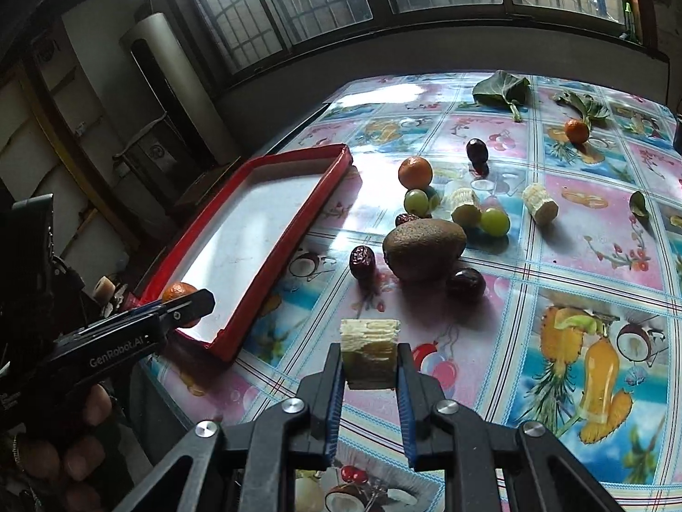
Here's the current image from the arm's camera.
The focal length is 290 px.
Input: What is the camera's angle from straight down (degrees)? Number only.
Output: 48
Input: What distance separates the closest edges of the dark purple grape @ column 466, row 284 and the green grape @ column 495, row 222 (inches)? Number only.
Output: 2
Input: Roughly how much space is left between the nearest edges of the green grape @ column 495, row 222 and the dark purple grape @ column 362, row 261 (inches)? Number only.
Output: 4
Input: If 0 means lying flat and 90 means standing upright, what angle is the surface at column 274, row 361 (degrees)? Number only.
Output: 0
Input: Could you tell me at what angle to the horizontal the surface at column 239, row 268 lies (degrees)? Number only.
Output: 2
